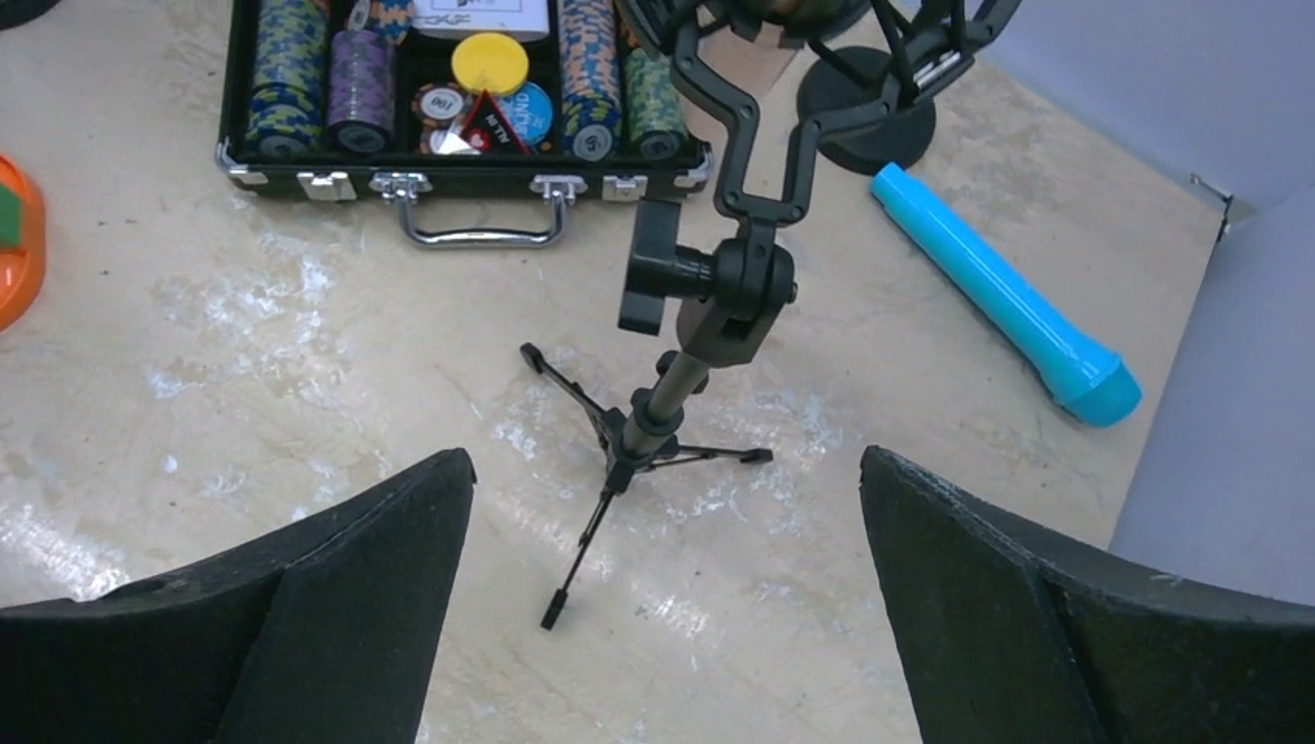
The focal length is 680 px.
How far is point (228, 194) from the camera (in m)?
0.420
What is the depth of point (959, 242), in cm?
46.6
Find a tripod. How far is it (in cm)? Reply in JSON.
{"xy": [732, 285], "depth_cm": 13.6}
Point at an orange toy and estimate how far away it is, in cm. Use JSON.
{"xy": [20, 254], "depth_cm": 37.7}
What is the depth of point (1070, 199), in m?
0.534
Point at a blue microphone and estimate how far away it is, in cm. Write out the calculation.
Location: (1089, 378)
Edges: (871, 189), (1128, 414)
Span in the image = √((1128 − 871)² + (414 − 189)²) = 342 px
Physical span ≈ 23.0 cm
Depth = focal length × physical span ÷ span in the image = 680 × 23.0 ÷ 342 = 45.7 cm
